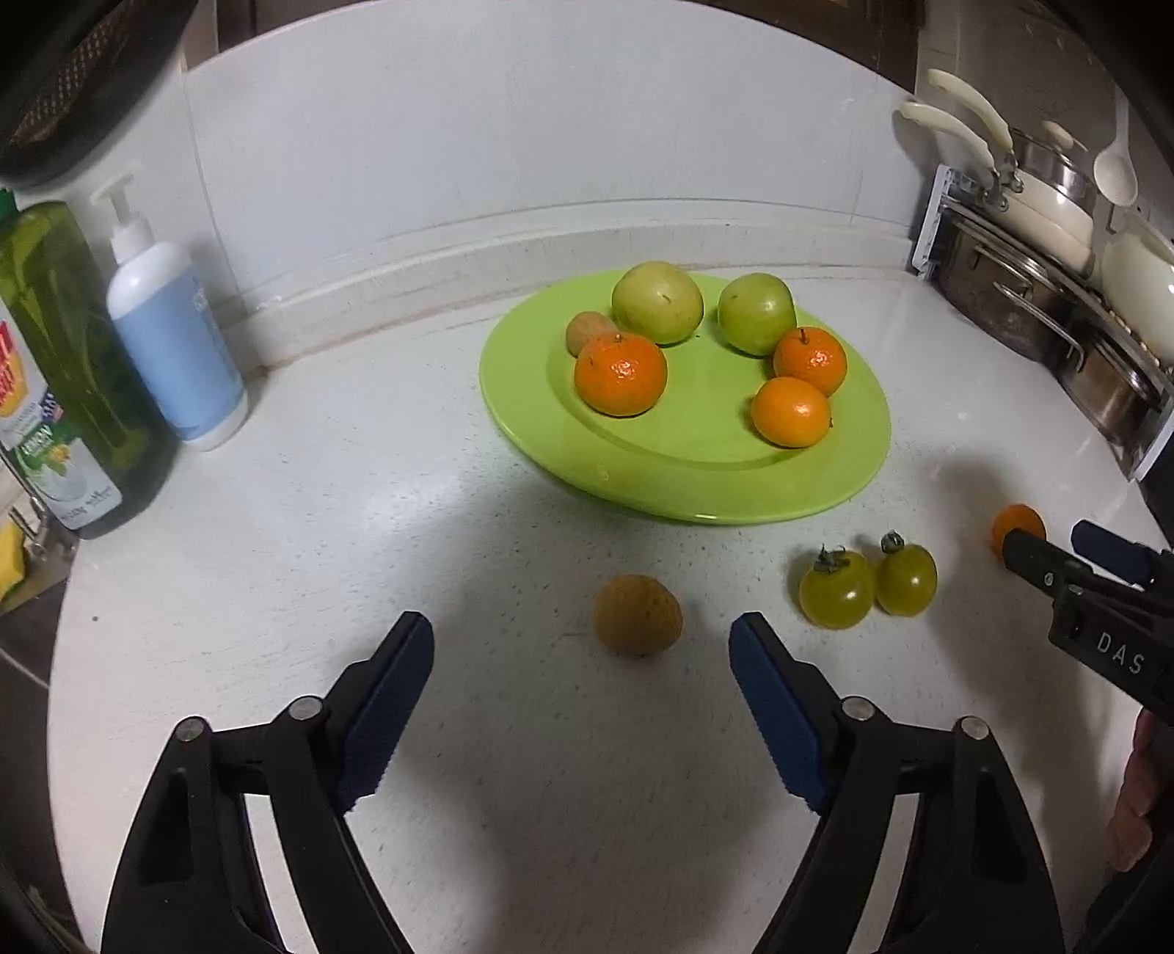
### For the small brown fruit near (637, 613), is its width over 3 inches? Return a boolean.
false

### Of the green plate near (660, 485) and the small brown fruit near (637, 613), which one is farther from the camera?
the green plate

### Guess how far the worktop near (367, 529) is from the lens. Don't use digits.
seven inches

### Can you measure the green plate near (660, 485) to the worktop near (367, 529)? Don't use digits.
five inches

